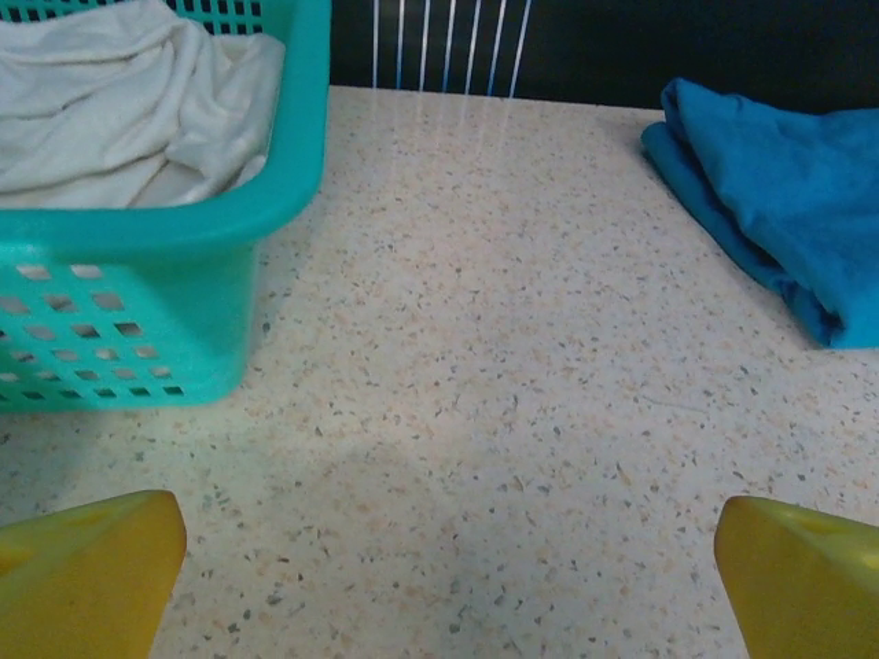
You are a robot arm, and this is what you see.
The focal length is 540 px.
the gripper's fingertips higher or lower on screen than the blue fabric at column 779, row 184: Lower
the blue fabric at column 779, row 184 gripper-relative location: Right by 18.9 cm, up by 0.9 cm, forward by 24.3 cm
